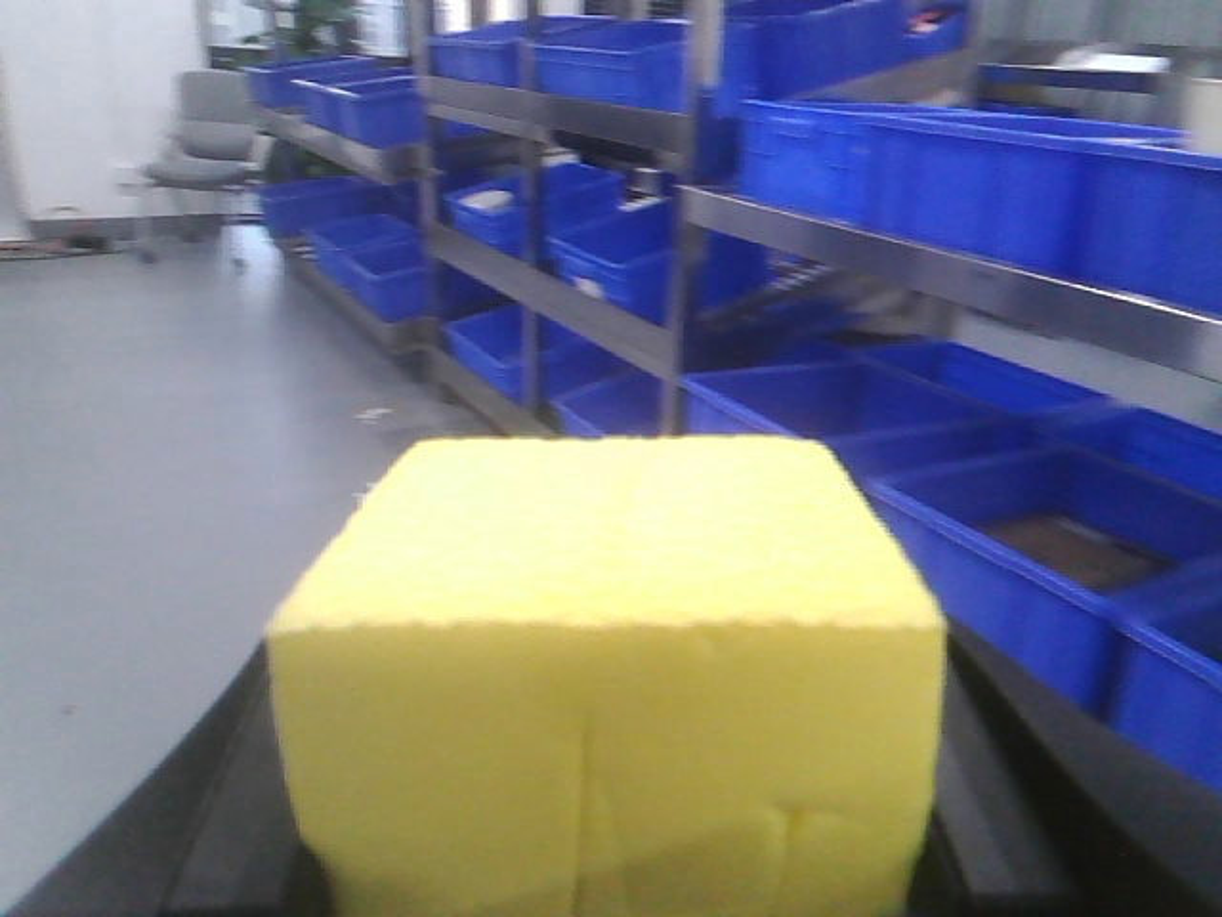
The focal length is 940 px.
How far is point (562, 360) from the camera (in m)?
2.369
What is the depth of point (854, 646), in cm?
7.5
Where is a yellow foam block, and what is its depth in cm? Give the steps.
Position in the image: (606, 671)
Endpoints: (270, 676), (944, 676)
Apparent span = 944 - 270 = 674 px
Real span: about 5.5 cm
Distance = focal length * real span / apparent span = 940 * 5.5 / 674 = 7.7 cm
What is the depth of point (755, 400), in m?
1.697
